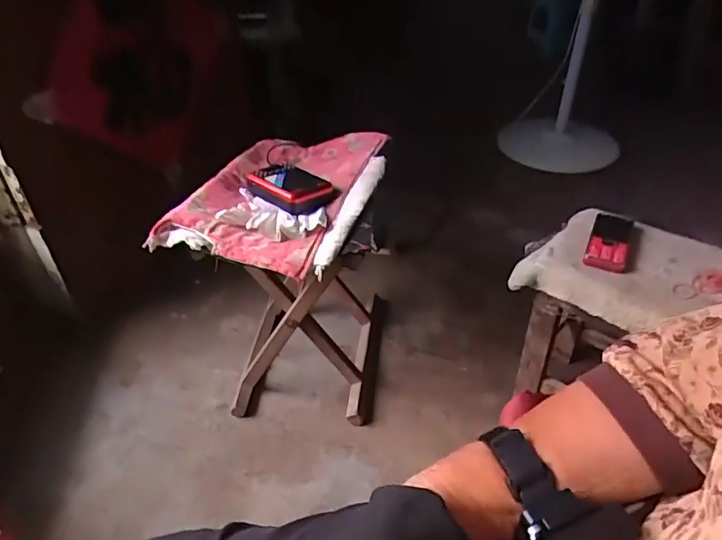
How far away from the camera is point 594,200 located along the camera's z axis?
1.46 m

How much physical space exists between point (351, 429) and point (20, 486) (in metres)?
0.53

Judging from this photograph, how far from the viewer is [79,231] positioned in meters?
1.00

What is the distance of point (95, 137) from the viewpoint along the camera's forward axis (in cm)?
103.7

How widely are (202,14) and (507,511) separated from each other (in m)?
1.07

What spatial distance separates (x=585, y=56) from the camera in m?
1.59

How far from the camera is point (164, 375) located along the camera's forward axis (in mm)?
1004

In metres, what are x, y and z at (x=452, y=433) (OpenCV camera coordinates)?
(0.153, 0.274, 0.886)

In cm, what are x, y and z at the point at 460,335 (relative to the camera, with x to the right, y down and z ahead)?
(19.3, 12.7, 102.3)

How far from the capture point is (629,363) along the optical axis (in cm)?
34.8

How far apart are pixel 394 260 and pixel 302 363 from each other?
1.133ft

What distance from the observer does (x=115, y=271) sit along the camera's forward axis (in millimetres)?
1046

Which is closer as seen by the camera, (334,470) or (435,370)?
(334,470)

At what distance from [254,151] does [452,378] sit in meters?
0.53

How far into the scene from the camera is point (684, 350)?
0.34m

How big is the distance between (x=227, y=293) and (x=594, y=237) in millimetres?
713

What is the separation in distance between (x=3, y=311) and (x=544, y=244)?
992mm

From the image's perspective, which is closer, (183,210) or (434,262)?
(183,210)

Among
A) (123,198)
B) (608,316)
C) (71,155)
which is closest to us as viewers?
(608,316)

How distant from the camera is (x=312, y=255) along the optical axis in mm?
685

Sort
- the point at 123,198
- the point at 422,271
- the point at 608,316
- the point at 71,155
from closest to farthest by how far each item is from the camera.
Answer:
the point at 608,316 → the point at 71,155 → the point at 123,198 → the point at 422,271

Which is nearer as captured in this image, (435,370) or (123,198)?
(435,370)

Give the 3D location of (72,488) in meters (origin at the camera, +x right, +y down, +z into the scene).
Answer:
(-0.451, 0.341, 0.825)
